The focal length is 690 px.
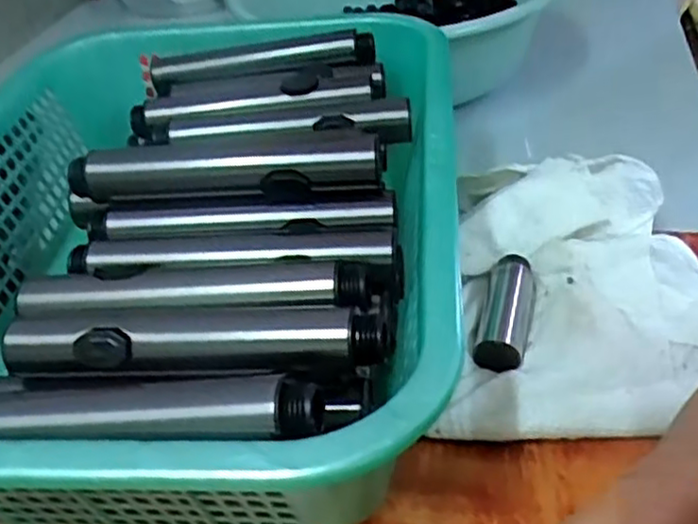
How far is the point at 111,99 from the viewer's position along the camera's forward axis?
1.724ft

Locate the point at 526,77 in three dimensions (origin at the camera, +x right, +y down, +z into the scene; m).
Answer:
(0.182, -0.189, 0.711)

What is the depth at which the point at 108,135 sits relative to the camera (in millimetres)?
532

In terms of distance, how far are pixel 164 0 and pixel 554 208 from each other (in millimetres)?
636

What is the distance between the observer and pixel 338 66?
17.50 inches

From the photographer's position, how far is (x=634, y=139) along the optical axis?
106.4 cm

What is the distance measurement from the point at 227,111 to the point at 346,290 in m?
0.18

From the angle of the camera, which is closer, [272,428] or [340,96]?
[272,428]

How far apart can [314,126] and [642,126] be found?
81.2 centimetres

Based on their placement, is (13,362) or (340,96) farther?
(340,96)

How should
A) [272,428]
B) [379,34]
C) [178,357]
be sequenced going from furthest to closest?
1. [379,34]
2. [178,357]
3. [272,428]

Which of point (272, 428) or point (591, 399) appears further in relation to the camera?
point (591, 399)

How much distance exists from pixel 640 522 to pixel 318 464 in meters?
0.09

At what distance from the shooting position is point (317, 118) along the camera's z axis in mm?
397

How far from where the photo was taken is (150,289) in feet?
0.96

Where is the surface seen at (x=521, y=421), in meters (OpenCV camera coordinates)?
(0.081, 0.075, 0.326)

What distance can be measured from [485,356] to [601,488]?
0.08 metres

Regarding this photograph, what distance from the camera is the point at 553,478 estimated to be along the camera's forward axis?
319mm

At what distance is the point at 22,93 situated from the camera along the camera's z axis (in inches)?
18.36

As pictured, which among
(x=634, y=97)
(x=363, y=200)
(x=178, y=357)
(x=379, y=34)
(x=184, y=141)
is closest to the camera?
(x=178, y=357)

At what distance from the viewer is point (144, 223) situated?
0.33 metres

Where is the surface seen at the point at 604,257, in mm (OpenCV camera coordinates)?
(150, -3, 406)

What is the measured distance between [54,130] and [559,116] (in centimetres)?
60.6
